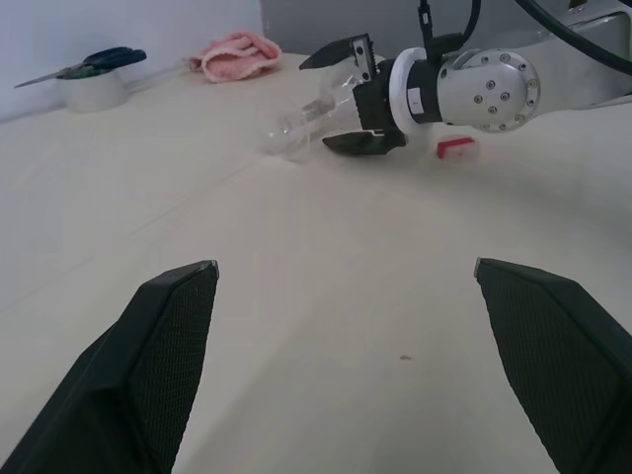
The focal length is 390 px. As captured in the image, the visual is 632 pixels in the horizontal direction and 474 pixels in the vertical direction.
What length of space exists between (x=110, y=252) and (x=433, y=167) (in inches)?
11.33

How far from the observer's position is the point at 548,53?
24.5cm

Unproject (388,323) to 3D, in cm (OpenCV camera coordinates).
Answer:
(4.1, 4.8, 22.3)

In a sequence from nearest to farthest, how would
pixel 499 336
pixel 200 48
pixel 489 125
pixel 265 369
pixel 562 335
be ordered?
1. pixel 562 335
2. pixel 499 336
3. pixel 265 369
4. pixel 489 125
5. pixel 200 48

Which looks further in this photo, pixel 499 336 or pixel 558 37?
pixel 558 37

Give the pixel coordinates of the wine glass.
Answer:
(302, 119)

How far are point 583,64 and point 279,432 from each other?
27.2 cm

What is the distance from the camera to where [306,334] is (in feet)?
0.72

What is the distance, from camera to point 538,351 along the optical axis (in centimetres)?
7.5

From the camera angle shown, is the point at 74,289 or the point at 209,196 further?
the point at 209,196

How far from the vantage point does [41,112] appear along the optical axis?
0.58m

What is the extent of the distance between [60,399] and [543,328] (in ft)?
0.27

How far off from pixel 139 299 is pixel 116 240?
258 mm

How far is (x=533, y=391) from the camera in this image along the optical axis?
7.7 cm

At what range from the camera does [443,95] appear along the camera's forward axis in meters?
0.29

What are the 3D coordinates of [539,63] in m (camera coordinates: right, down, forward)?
(0.146, -0.115, 0.251)

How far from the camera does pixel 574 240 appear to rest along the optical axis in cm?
27.7

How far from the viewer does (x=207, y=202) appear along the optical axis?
0.34 m
